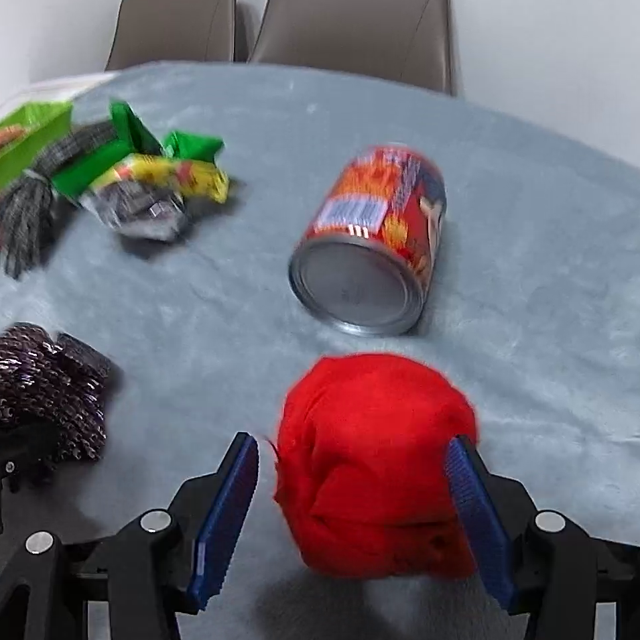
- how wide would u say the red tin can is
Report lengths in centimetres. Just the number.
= 5.9
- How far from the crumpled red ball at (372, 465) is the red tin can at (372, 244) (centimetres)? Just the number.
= 9.0
